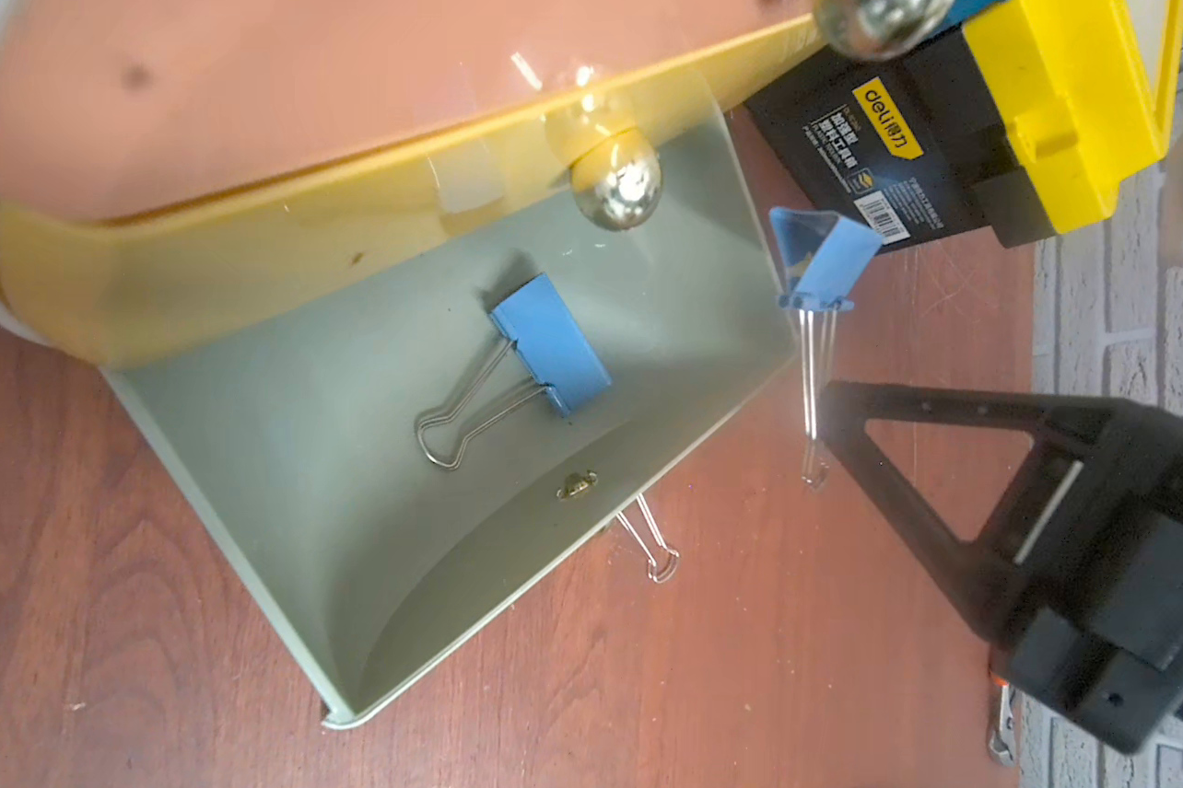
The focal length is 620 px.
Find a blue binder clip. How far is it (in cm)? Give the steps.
Location: (533, 318)
Opposite edges: (415, 434), (579, 328)
Size in the image = √((579 - 415)² + (434 - 328)²) = 195 px
Physical size ≈ 7.8 cm
Depth = focal length × physical size / size in the image = 620 × 7.8 / 195 = 24.8 cm
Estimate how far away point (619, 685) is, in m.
0.326
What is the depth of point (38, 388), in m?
0.188
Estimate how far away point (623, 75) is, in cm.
10.9
